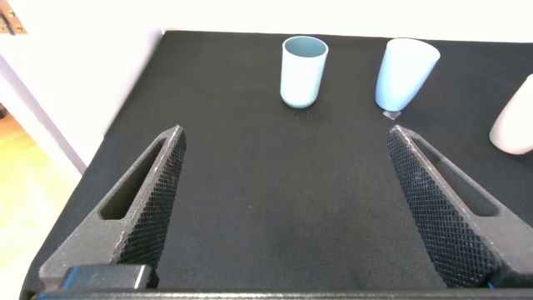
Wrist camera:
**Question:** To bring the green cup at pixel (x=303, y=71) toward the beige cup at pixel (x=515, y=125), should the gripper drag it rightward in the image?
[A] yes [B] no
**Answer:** A

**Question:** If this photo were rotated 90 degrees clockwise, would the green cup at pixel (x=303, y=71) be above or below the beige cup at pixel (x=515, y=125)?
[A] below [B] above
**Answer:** B

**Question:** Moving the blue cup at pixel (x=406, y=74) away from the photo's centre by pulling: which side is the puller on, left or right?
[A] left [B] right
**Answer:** B

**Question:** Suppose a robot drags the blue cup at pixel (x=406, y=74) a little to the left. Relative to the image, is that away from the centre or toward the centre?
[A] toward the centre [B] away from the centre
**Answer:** A

